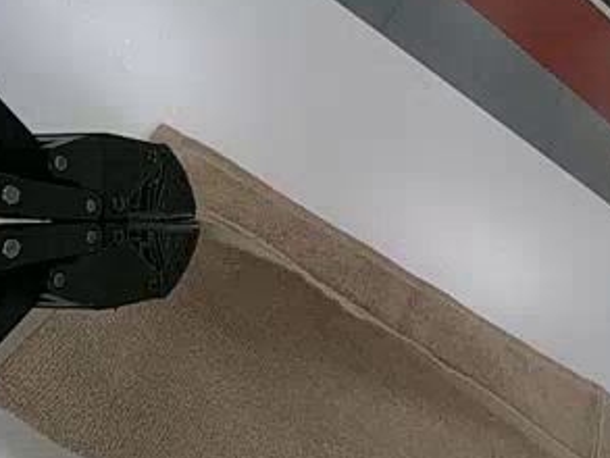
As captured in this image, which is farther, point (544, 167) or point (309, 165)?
point (544, 167)

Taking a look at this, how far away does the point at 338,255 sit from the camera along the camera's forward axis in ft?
1.000

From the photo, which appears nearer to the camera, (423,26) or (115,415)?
(115,415)

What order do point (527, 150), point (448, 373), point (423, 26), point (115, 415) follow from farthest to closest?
point (423, 26) > point (527, 150) > point (448, 373) > point (115, 415)

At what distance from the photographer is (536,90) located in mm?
1892

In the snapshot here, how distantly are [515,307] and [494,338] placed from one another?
0.039 m

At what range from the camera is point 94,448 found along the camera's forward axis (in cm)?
22.4

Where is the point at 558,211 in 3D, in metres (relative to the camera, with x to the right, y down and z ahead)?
(0.244, -0.017, 0.409)

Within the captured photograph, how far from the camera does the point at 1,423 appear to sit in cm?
21.6

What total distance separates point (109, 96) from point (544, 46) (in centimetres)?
230.0

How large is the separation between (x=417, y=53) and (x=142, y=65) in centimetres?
156.3

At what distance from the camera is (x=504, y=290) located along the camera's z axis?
0.352 meters

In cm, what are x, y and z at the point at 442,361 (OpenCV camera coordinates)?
(9.5, 9.1, 30.4)

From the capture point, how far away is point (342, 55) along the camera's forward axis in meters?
0.368

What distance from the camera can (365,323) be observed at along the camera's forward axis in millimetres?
294

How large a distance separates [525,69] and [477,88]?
0.376m

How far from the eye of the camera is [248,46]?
13.20 inches

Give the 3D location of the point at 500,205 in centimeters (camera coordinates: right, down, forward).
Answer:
(17.2, -2.1, 38.1)

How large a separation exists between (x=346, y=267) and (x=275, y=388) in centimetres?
8.9

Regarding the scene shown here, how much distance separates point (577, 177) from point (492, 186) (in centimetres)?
172.2

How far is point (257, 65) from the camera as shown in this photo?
1.090 ft

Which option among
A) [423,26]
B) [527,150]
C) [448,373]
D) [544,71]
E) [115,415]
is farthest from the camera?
[544,71]

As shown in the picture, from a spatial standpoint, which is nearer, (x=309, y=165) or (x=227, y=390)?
(x=227, y=390)
